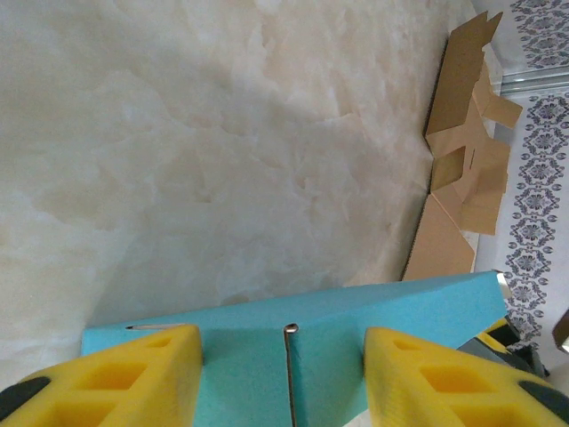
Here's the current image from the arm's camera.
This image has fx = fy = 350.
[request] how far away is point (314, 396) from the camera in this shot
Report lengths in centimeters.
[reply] I'd estimate 7.7 centimeters.
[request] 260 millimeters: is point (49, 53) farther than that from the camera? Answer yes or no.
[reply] No
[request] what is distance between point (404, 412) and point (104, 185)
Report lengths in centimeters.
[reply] The distance is about 15.1 centimeters.
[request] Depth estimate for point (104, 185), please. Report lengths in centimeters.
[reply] It's about 16.1 centimeters away.
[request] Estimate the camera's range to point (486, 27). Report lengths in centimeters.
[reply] It's about 41.3 centimeters away.
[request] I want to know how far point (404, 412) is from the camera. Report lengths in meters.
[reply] 0.066 meters.
